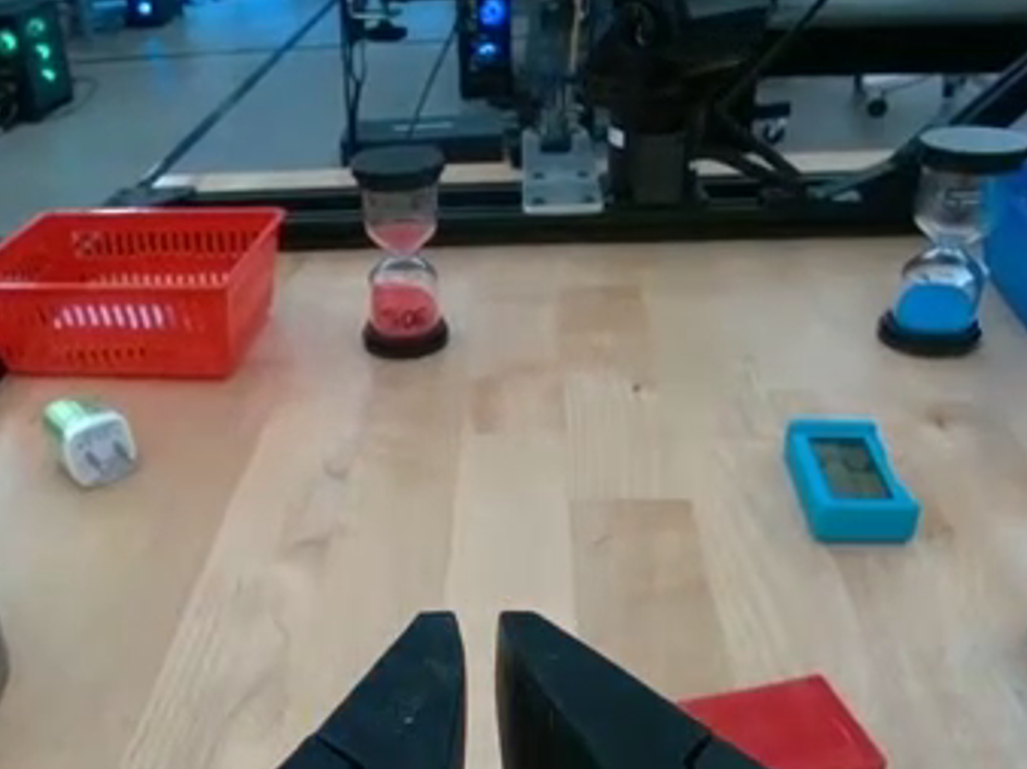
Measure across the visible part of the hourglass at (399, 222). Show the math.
Physical size ≈ 10.4 cm
Edge pixels: (397, 146), (404, 356)
Apparent size = √((404 - 397)² + (356 - 146)²) = 210 px
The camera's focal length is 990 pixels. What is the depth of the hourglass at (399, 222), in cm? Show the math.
Distance from the camera = focal length × physical size / apparent size = 990 × 10.4 / 210 = 49.0 cm
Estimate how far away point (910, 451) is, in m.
0.41
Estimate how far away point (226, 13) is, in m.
5.33
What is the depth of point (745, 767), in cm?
6.9
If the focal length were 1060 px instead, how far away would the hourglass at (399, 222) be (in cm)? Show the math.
Distance from the camera = focal length × physical size / apparent size = 1060 × 10.4 / 210 = 52.5 cm
